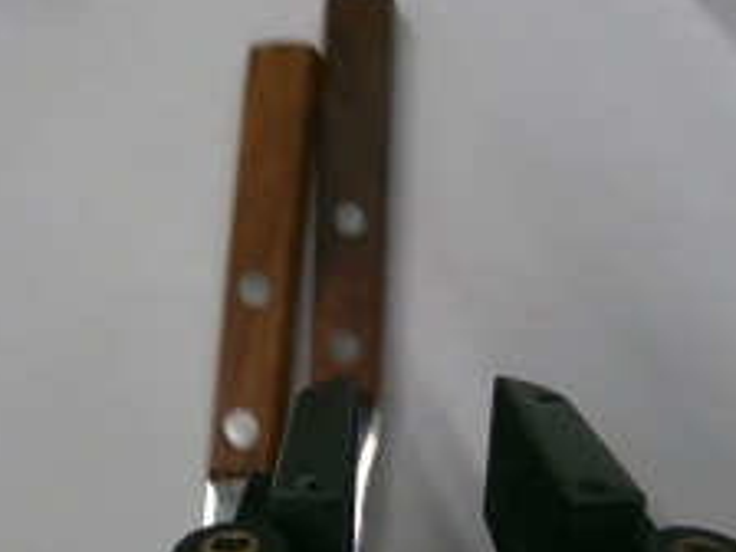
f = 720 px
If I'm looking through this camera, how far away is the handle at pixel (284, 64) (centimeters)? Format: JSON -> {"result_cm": 15.1}
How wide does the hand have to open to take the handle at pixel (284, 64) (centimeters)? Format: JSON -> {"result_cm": 1.3}
